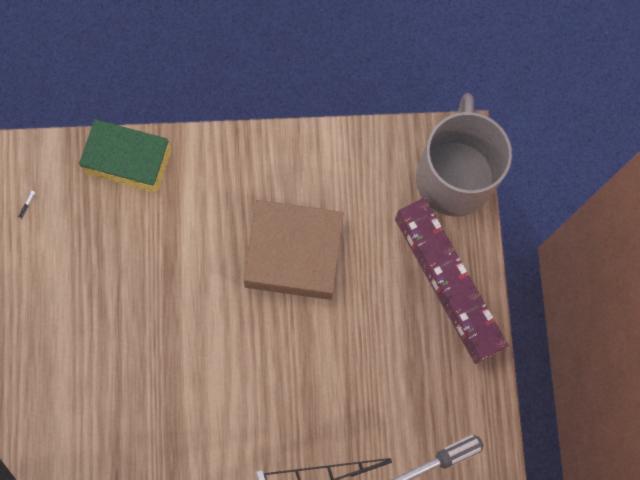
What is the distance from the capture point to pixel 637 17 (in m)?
2.070

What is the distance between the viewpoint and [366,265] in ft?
3.623

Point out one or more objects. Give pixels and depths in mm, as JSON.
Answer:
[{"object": "screwdriver", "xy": [447, 457], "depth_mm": 933}, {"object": "box", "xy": [293, 249], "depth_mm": 1063}]

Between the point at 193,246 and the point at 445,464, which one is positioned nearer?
the point at 445,464

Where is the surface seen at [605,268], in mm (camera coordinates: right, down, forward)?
(454, 45, 1541)

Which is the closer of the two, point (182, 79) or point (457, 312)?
point (457, 312)

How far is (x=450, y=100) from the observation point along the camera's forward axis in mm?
2012

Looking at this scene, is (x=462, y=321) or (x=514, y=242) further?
(x=514, y=242)

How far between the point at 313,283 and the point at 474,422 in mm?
234

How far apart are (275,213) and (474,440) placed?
1.073 feet

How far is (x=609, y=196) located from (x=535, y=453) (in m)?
0.582

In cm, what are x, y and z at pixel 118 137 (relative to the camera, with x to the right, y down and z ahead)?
(-22.8, -11.6, 109.6)

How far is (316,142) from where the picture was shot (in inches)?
44.81

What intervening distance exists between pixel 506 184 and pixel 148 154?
3.444ft

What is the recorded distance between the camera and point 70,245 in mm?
1100

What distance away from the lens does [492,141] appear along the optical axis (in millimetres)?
1085

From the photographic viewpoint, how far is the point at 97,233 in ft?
3.623

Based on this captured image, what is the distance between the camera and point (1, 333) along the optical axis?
3.523 feet
